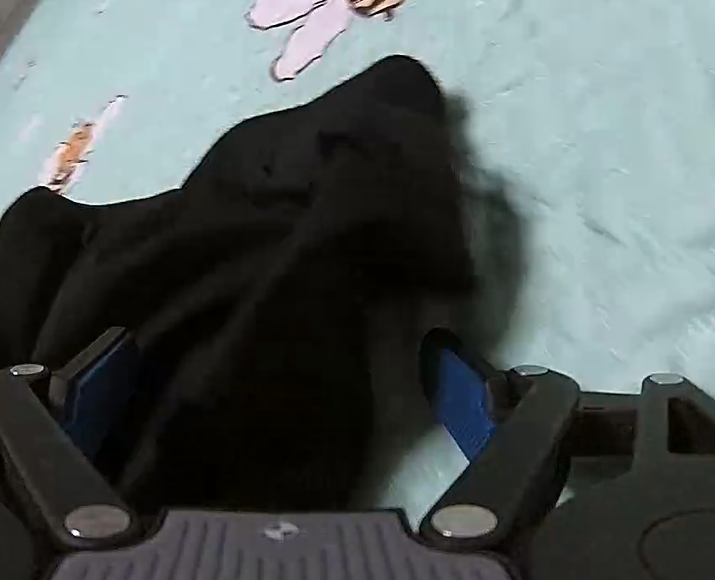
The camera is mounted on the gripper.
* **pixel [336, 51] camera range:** 219 millimeters
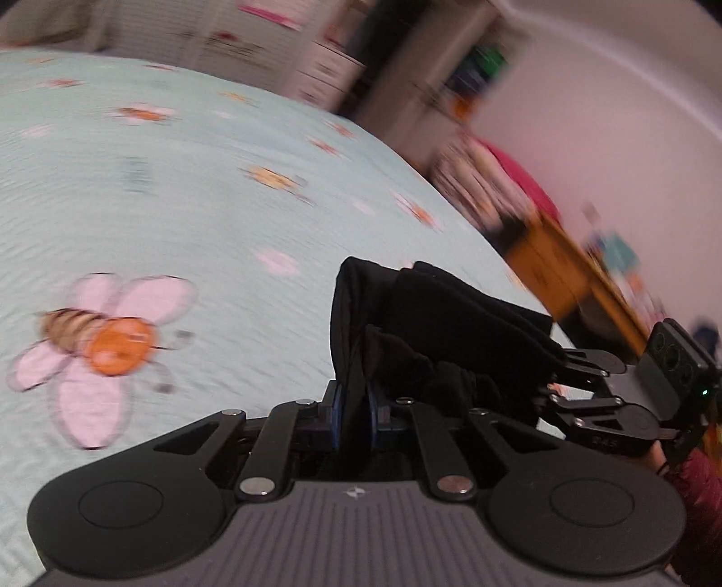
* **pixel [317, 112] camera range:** 1204 millimeters
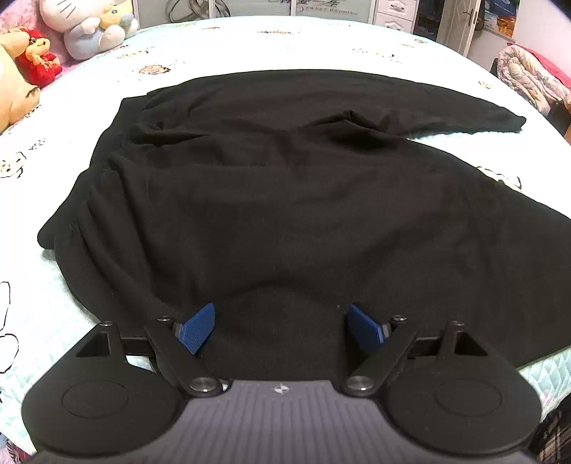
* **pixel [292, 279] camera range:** 157 millimeters
